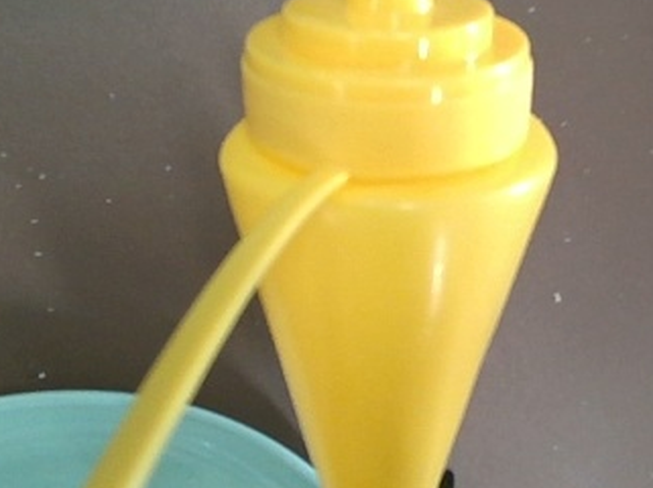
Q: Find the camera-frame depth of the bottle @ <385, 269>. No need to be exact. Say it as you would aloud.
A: ninety-seven millimetres
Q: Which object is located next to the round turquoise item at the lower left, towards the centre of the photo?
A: A yellow squeeze bottle
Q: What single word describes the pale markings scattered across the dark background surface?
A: Specks
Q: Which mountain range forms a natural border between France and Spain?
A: The Pyrenees
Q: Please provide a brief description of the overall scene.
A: A glossy yellow plastic bottle with a stepped cap and a tapering body stands out against a dark, brownish-grey surface. A slender, curved yellow object extends in front of it from the lower left. Part of a round turquoise item is visible in the lower left corner.
